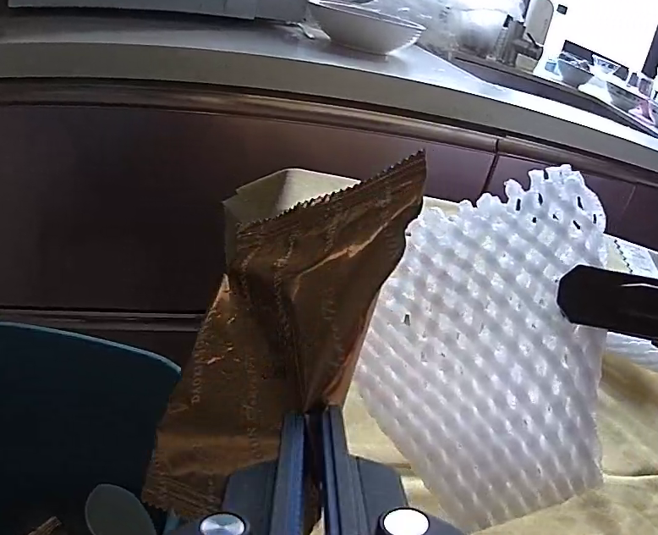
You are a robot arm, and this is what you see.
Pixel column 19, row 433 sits 0.331 meters from the camera.
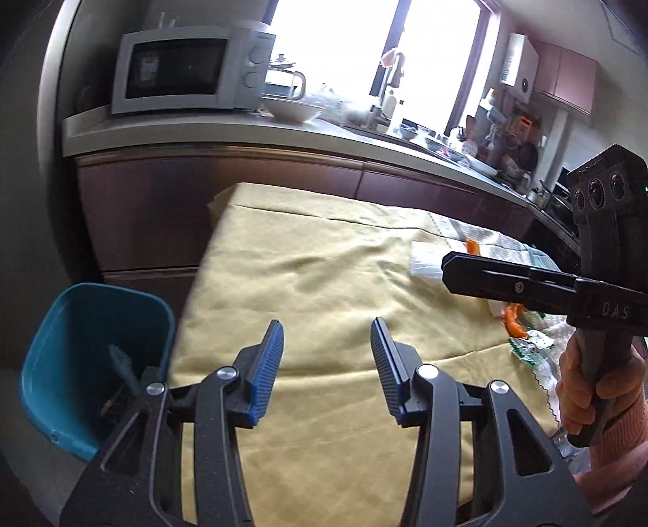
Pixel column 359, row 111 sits 0.987 meters from the camera.
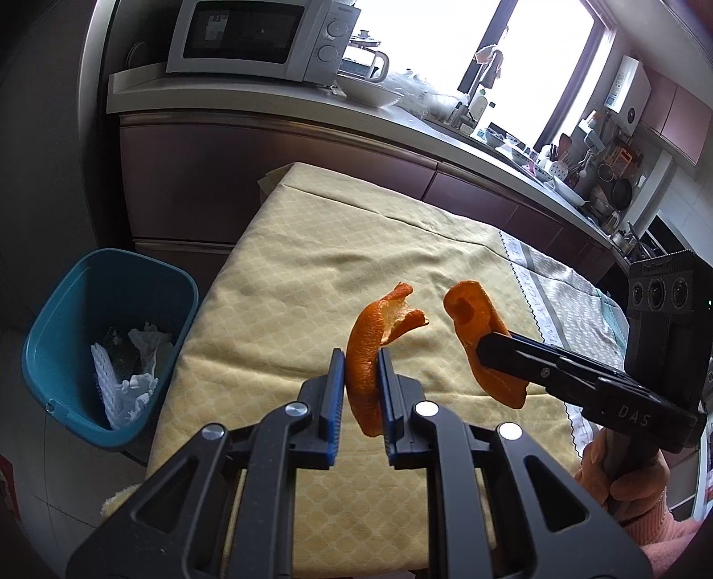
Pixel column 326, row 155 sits 0.501 meters from the camera.
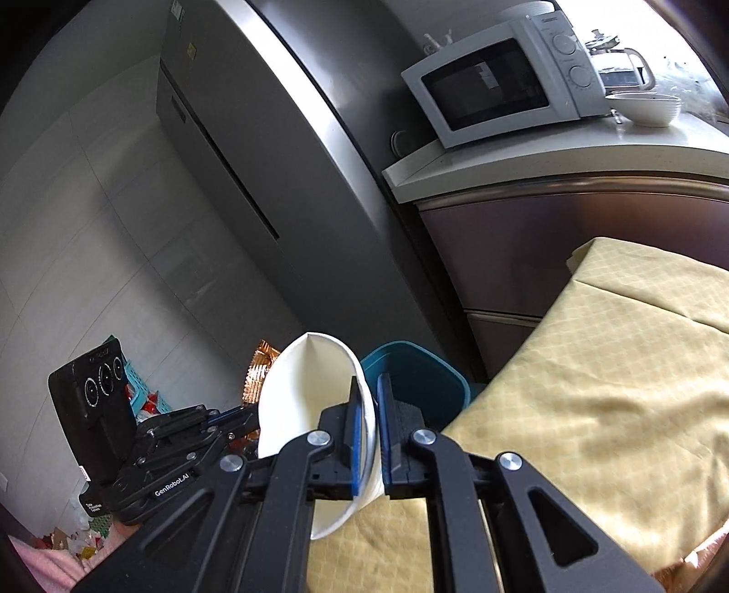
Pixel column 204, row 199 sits 1.109 meters from the camera.
